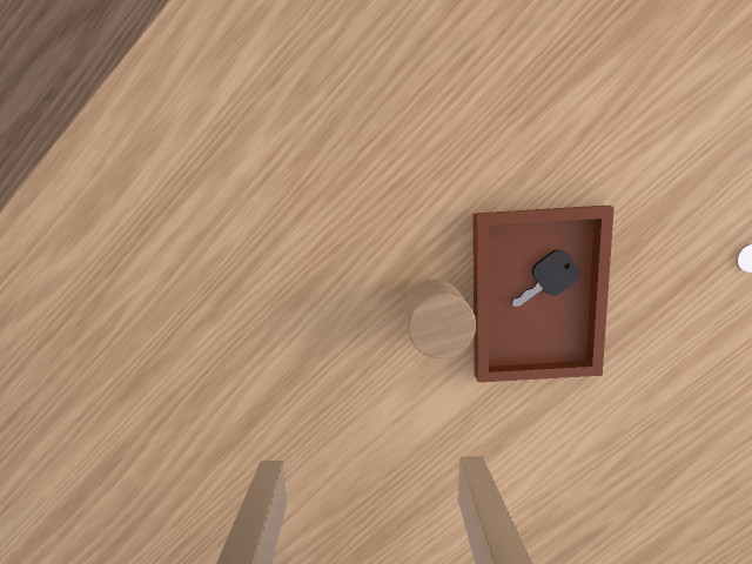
- fingertip-to-tray located at column 544, row 319 lateral offset: 0.121 meters right
- fingertip-to-coin located at column 745, row 259 lateral offset: 0.252 meters right
- fingertip-to-key located at column 550, row 276 lateral offset: 0.120 meters right
- fingertip-to-cylinder located at column 438, row 319 lateral offset: 0.041 meters right
